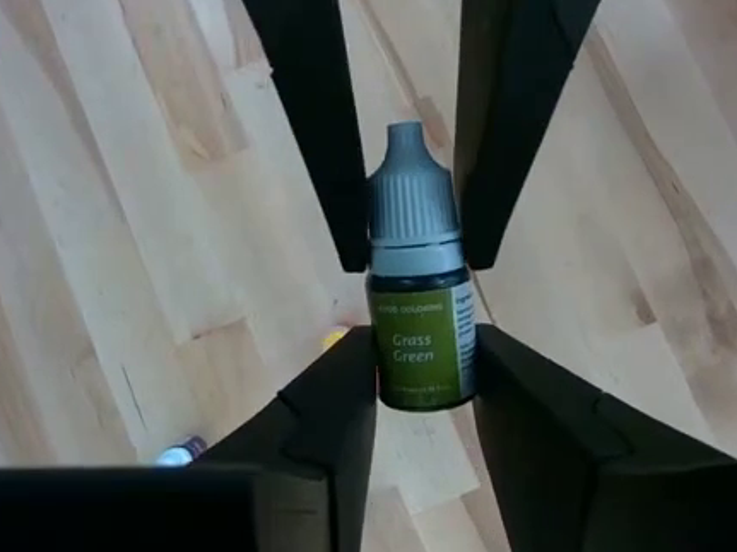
farthest of the spot at pixel (382, 24) and the grass-green dropper bottle at (412, 281) = the spot at pixel (382, 24)
lens-to-spot at pixel (720, 69) distance = 0.320 meters
distance from the spot at pixel (195, 216) to the spot at pixel (151, 233) = 0.029 meters
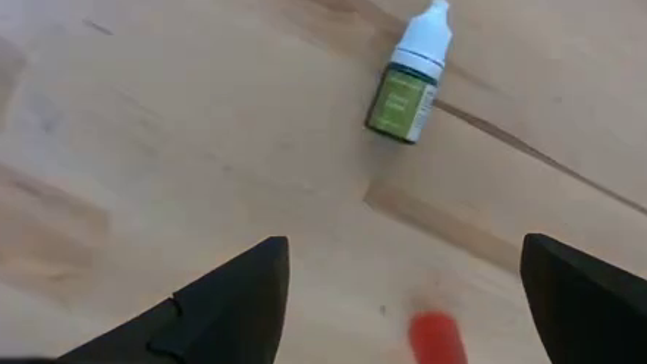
farthest of the red bottle at (440, 350) and the spot at pixel (605, 284) = the red bottle at (440, 350)
lens-to-spot at pixel (50, 266) distance = 0.192 meters
distance from the spot at pixel (605, 284) to the red bottle at (440, 350) = 0.099 meters
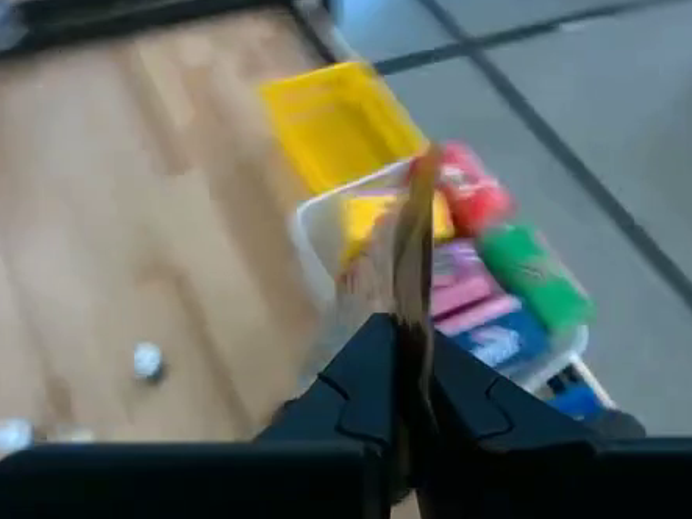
farthest of the spot at pixel (638, 413) and the spot at pixel (572, 149) = the spot at pixel (572, 149)
lens-to-spot at pixel (686, 329) distance = 1.461 meters
distance from the spot at pixel (638, 413) to the spot at pixel (285, 128) = 1.285 meters
